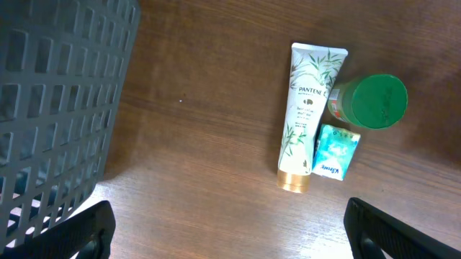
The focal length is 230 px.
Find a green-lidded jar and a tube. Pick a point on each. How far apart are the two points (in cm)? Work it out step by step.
Green-lidded jar: pixel (369, 100), depth ≈ 27.3 cm
Tube: pixel (318, 60), depth ≈ 32.6 cm
Difference across the image ≈ 7.4 cm
Depth difference = 32.6 − 27.3 = 5.3 cm
Distance = √(difference across the image² + depth difference²) = √(7.4² + 5.3²) = 9.1 cm
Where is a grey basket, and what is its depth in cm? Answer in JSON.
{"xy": [68, 37], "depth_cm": 19.6}
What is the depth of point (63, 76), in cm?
20.5
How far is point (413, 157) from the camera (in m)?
0.365
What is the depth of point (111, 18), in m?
0.255
